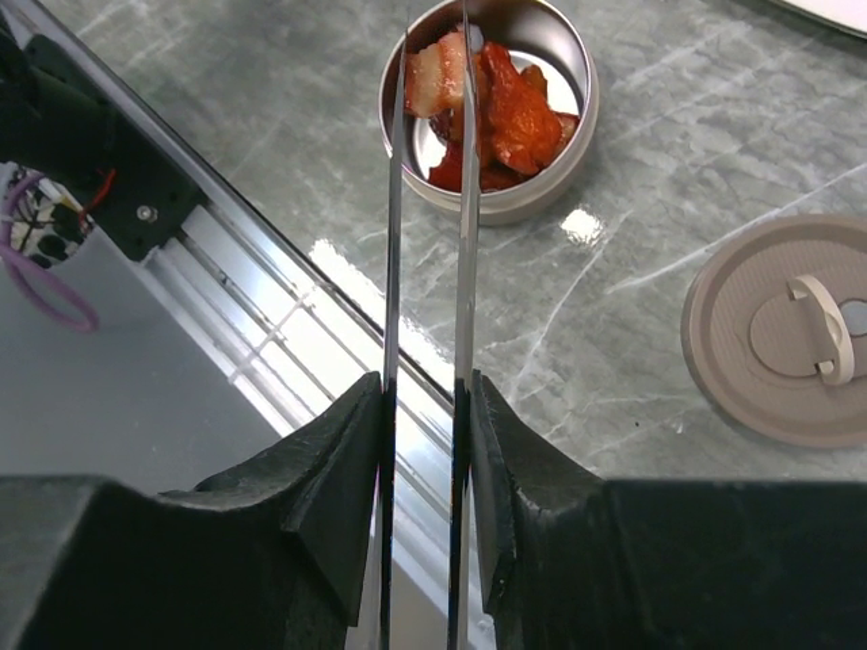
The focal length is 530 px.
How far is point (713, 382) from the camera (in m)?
0.27
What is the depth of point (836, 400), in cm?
25.8
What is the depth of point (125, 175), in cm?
37.3
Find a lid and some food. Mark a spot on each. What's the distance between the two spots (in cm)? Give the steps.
Lid: pixel (775, 312), depth ~ 26.4 cm
Food: pixel (522, 134), depth ~ 24.5 cm
Gap across the image ~ 15.3 cm
Depth gap = 26.4 - 24.5 = 1.9 cm
Distance = sqrt(gap across the image**2 + depth gap**2) = sqrt(15.3**2 + 1.9**2) = 15.4 cm
